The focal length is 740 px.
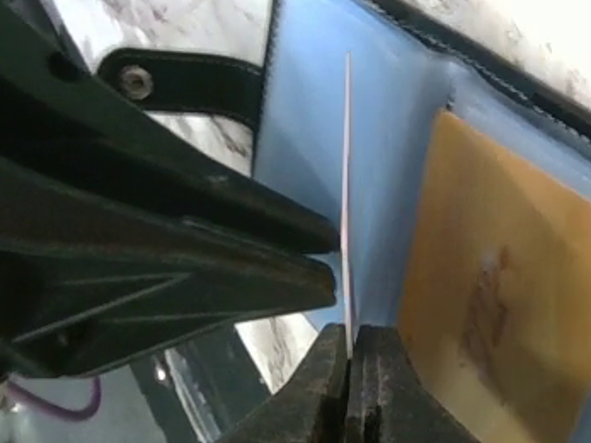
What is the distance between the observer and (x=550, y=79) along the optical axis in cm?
13.7

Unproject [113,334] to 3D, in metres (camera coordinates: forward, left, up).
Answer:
(0.204, 0.048, -0.030)

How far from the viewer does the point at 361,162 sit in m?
0.18

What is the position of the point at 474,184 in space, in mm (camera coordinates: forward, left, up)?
(146, -36, 7)

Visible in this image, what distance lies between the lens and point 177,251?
6.75 inches

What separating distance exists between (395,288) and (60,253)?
0.246ft

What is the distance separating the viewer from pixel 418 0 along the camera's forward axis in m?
0.17

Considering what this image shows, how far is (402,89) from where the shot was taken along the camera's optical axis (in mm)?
161

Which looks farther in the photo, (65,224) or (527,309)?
(65,224)

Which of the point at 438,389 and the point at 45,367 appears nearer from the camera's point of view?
the point at 438,389

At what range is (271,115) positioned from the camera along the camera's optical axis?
0.21 metres

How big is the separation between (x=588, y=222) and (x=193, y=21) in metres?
0.19

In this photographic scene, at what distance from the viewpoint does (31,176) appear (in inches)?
6.32

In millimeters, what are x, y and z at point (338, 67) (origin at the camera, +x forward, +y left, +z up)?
(184, -11, 38)

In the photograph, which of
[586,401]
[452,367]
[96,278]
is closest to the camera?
[586,401]

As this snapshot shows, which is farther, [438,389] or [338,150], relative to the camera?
[338,150]

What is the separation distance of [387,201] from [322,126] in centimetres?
3.4

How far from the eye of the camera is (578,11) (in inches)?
5.08

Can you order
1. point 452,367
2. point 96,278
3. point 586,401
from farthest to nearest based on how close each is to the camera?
point 96,278 > point 452,367 > point 586,401

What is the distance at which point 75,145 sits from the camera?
0.589ft

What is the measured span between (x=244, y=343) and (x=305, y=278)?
0.362ft

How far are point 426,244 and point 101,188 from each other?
8.0 cm

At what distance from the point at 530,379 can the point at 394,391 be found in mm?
48
